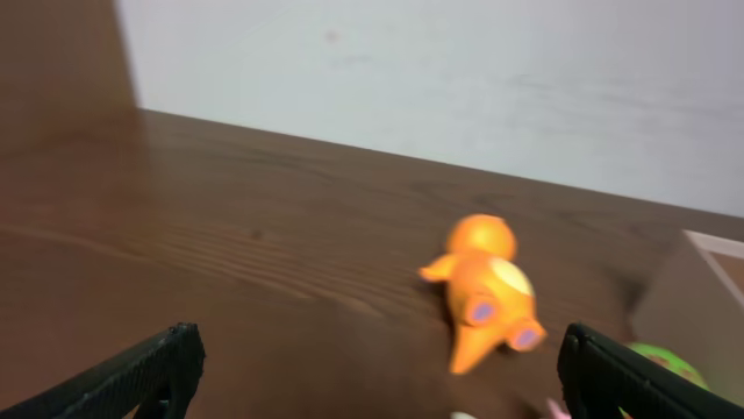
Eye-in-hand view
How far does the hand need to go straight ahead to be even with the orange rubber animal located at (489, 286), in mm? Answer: approx. 151 millimetres
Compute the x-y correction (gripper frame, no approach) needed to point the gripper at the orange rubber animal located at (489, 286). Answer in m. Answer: right by 0.084 metres; down by 0.098 metres
